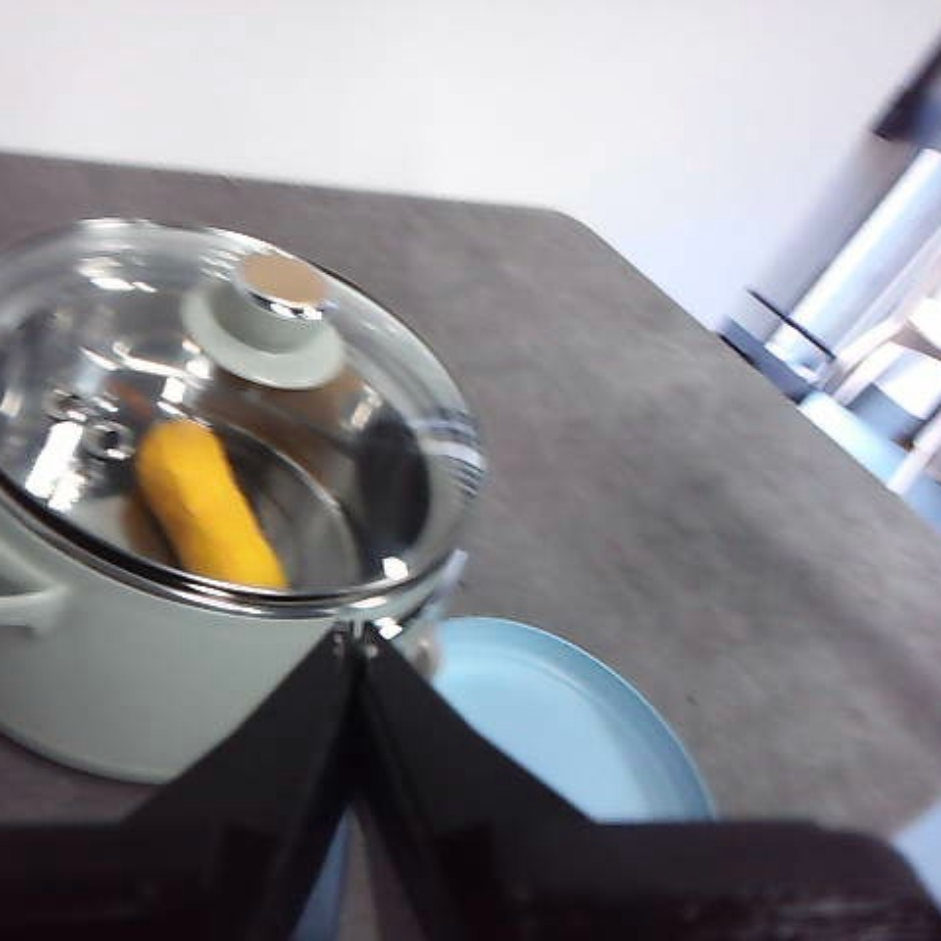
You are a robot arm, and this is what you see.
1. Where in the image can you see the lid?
column 226, row 373
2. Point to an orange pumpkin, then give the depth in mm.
Can't see any orange pumpkin
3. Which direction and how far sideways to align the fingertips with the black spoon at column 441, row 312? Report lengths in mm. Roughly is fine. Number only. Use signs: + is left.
Not in this picture
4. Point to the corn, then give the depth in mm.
column 210, row 506, 417mm
